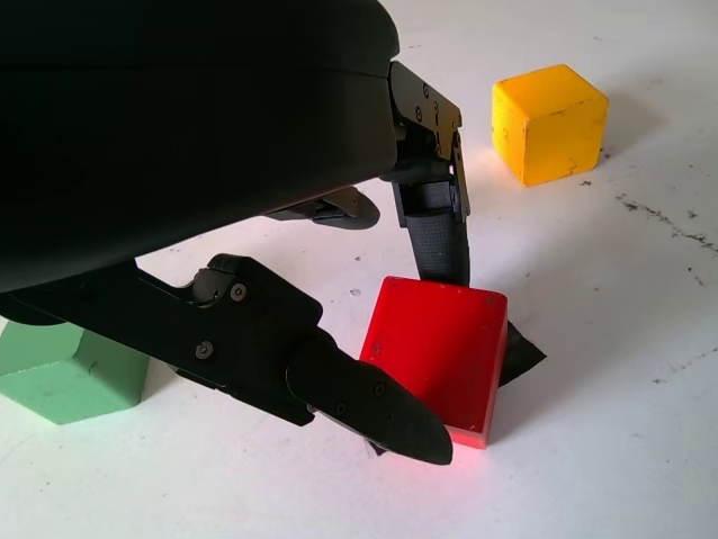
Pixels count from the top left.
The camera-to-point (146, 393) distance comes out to 210 mm.
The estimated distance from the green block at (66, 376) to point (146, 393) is 39 mm.
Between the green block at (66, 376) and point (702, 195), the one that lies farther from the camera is point (702, 195).
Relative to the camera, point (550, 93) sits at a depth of 205 mm.
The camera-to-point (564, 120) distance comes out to 204 mm.
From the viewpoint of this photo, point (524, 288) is 199 mm away.
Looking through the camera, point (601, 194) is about 221 mm away.
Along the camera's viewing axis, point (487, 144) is 256 mm out.
